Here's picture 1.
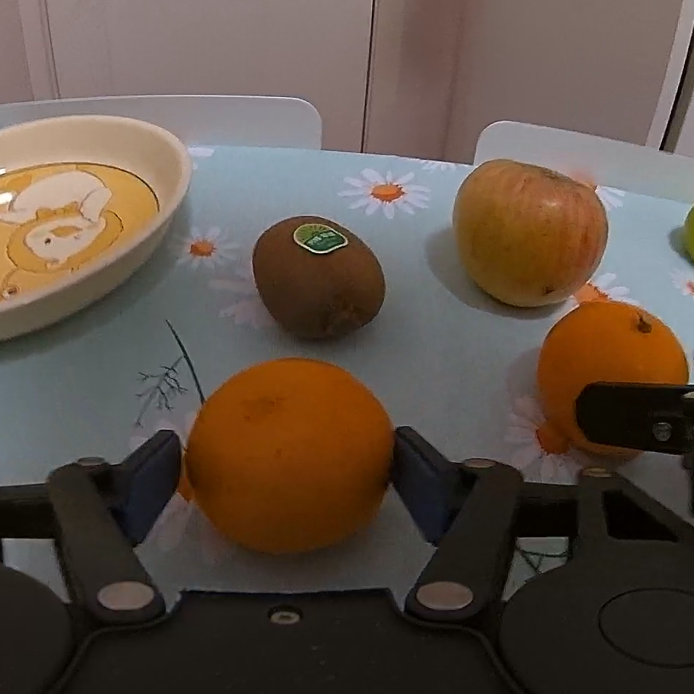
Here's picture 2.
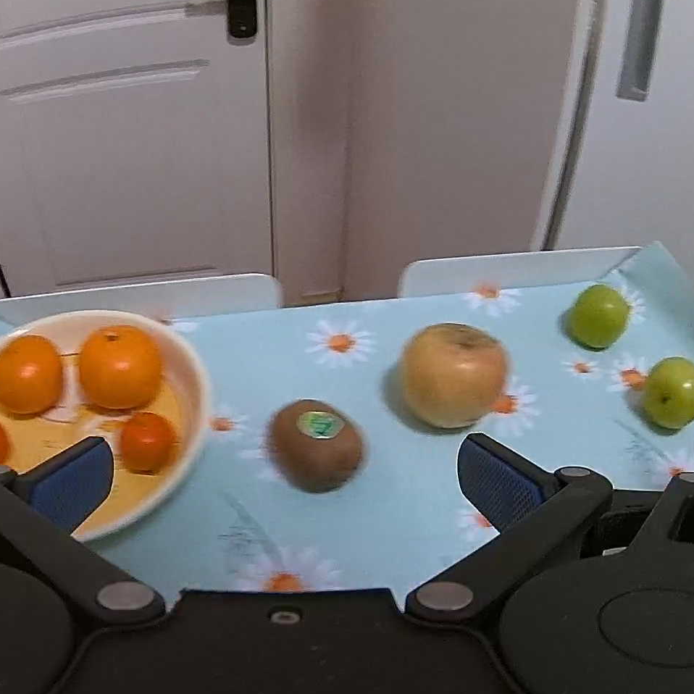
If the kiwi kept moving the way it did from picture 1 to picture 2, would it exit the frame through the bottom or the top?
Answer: the bottom
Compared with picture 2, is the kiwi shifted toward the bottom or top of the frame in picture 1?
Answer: top
